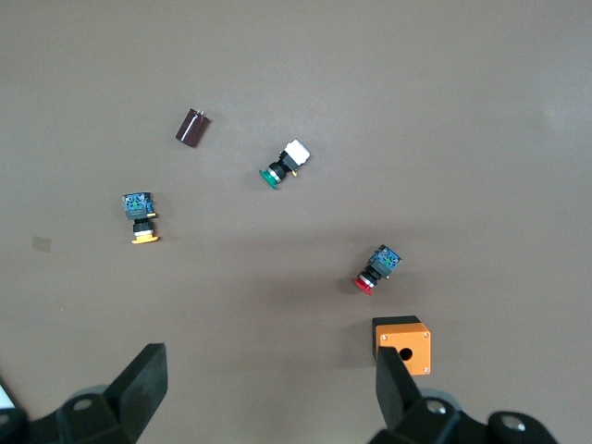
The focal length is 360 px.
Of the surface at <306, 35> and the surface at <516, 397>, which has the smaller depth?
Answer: The surface at <306, 35>
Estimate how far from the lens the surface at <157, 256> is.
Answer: ~59.1 centimetres
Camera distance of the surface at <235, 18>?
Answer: ~53.8 centimetres
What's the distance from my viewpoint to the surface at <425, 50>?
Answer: ~54.4 centimetres
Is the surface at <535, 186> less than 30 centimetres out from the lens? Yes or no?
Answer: No
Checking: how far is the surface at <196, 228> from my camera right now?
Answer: ~58.4 centimetres
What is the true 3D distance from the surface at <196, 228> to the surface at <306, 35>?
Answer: ~34.7 centimetres
